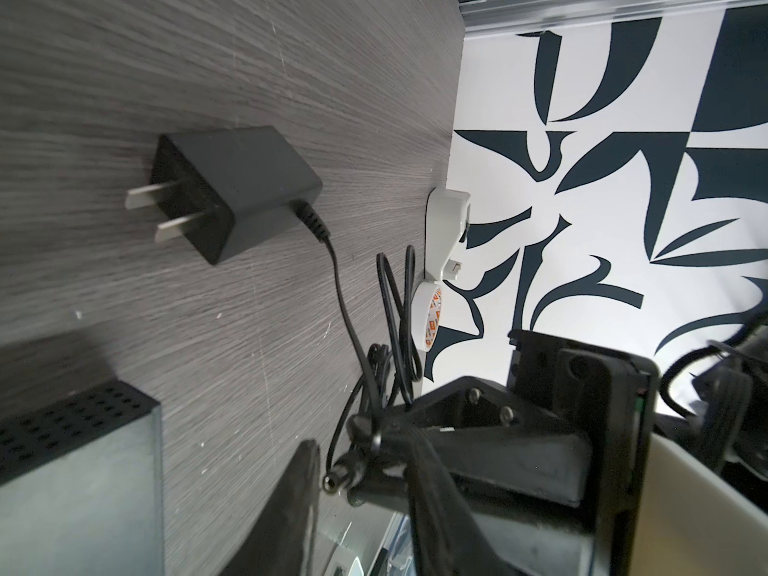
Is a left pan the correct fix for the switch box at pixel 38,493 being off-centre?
yes
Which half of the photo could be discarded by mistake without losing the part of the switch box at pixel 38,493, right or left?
right
